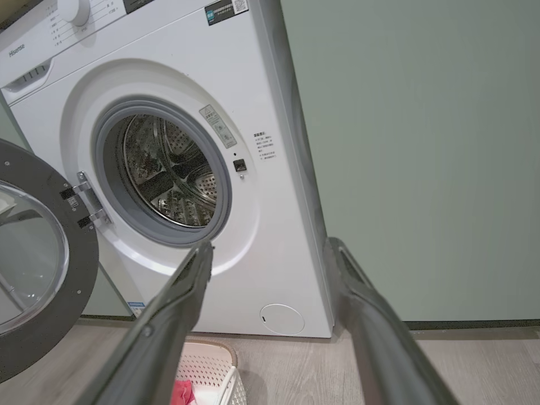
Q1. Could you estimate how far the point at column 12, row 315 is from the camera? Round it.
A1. Estimated at 49 cm.

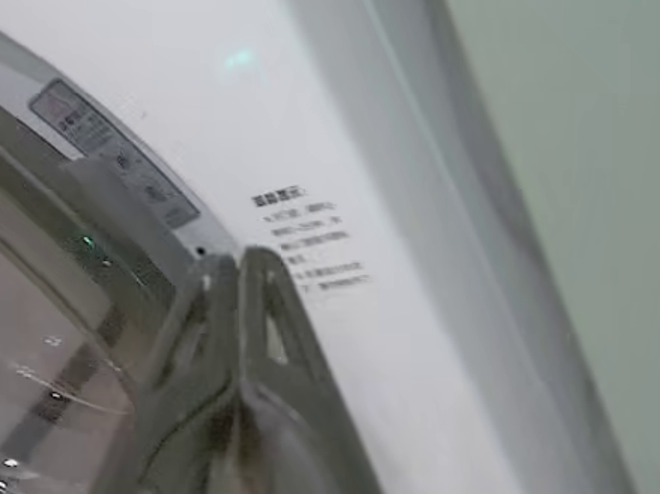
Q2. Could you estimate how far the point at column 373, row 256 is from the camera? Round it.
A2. Estimated at 27 cm.

